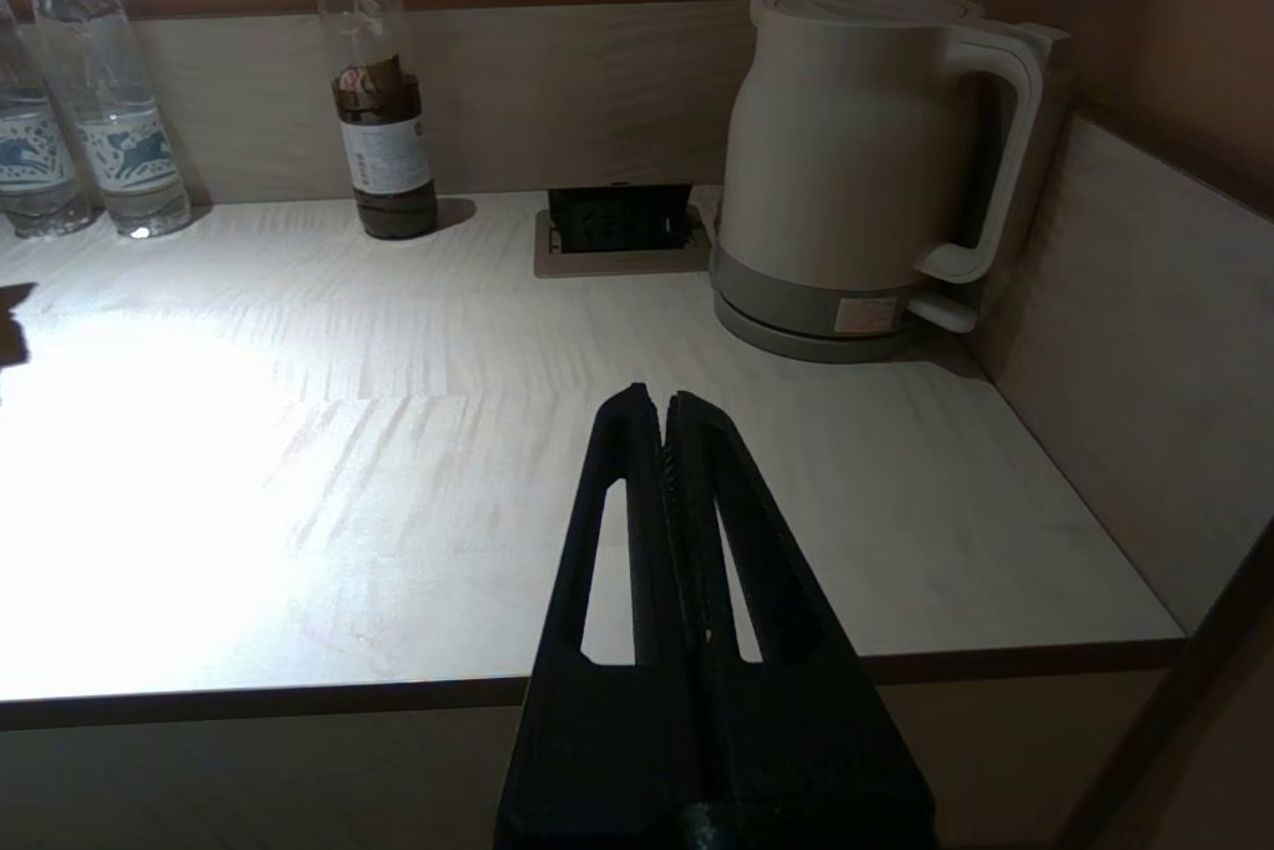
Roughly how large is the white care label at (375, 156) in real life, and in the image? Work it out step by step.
Physical size ≈ 6.0 cm
Opposite edges: (348, 161), (425, 149)
Size in the image = √((425 − 348)² + (161 − 149)²) = 78 px
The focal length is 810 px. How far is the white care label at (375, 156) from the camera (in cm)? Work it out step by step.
Depth = focal length × physical size ÷ size in the image = 810 × 6.0 ÷ 78 = 62.3 cm
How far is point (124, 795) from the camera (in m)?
0.35
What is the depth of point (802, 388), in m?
0.48
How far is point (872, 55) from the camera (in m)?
0.40
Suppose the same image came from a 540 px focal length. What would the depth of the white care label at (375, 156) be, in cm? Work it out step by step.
Depth = focal length × physical size ÷ size in the image = 540 × 6.0 ÷ 78 = 41.5 cm
